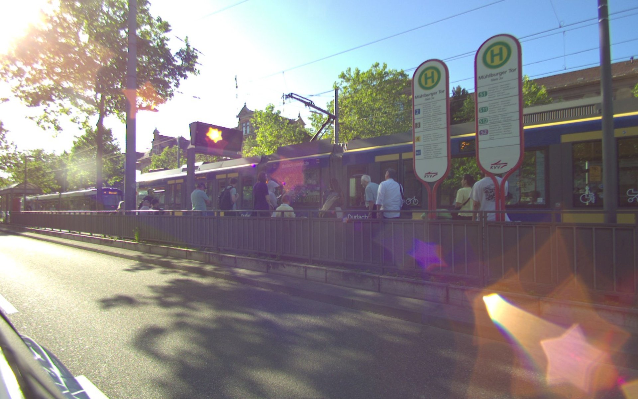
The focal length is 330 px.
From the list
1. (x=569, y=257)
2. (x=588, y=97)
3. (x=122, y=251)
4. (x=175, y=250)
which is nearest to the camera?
(x=569, y=257)

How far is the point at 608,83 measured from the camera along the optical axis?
3569 millimetres

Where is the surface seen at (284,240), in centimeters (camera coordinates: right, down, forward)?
(-56, 78, 635)

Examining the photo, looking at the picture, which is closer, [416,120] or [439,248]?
[439,248]

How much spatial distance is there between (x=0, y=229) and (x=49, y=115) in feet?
51.9

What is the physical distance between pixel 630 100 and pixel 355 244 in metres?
5.87

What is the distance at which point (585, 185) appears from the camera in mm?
6591

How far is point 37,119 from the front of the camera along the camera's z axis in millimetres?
16562

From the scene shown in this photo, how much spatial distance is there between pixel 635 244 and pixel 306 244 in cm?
430

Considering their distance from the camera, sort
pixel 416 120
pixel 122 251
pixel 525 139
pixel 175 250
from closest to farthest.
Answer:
1. pixel 525 139
2. pixel 416 120
3. pixel 175 250
4. pixel 122 251

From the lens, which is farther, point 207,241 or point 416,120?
point 207,241

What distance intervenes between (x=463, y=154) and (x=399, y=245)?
1.52 metres

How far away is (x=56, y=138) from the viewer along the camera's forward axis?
659 inches

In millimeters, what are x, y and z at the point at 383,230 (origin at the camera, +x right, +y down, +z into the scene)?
(1048, 471, 4983)

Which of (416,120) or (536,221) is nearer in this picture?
(536,221)

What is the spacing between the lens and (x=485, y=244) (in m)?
4.17

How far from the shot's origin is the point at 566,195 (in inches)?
259

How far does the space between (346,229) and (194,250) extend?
14.7 feet

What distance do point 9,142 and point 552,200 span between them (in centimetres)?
5131

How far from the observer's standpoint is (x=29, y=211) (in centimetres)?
2281

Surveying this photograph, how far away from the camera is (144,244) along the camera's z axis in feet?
32.5

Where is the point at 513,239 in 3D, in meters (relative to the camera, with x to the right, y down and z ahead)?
(2.39, 0.48, 3.97)

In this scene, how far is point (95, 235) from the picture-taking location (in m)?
12.7
